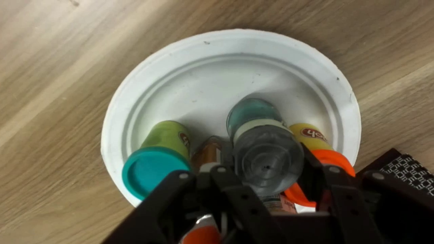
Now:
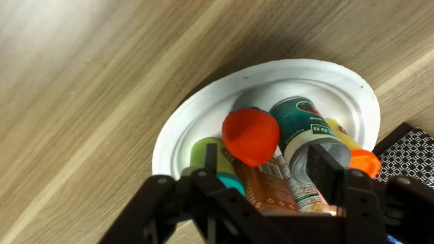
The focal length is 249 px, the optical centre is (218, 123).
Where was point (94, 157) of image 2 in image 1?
[47, 114]
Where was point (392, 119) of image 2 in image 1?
[380, 141]
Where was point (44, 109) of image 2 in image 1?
[3, 42]
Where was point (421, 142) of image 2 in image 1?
[409, 168]
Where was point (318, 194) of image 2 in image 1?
[279, 198]
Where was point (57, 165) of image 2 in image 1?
[5, 115]
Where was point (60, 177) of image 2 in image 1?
[6, 130]
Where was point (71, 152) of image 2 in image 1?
[24, 101]
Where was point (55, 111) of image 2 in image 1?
[14, 47]
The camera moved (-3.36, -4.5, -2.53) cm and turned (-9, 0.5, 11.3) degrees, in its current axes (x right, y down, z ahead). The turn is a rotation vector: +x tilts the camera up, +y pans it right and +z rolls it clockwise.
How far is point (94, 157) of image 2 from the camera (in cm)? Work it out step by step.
Same point in image 1: (47, 114)
Lens distortion: small
Corrected for the turn = (47, 114) rotated by (9, -0.5, -11.3) degrees = (40, 109)
Parallax in x = 40 - 94 = -54 px
Pixels from centre = 40 - 218 = -178 px
Depth = (focal length × move right - pixels from centre × move ahead) / parallax = (249 × (-3.36) - (-178) × (-2.53)) / (-54) = (-836.64 - 450.34) / (-54) = -1286.98 / (-54) = 23.8 cm
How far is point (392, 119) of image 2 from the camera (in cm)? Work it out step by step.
Same point in image 1: (380, 141)
Lens distortion: small
Corrected for the turn = (380, 141) rotated by (9, -0.5, -11.3) degrees = (375, 70)
Parallax in y = 70 - 119 = -49 px
Pixels from centre = 70 - 123 = -53 px
Depth = (focal length × move down - pixels from centre × move ahead) / parallax = (249 × (-4.5) - (-53) × (-2.53)) / (-49) = (-1120.5 - 134.09) / (-49) = -1254.59 / (-49) = 25.6 cm
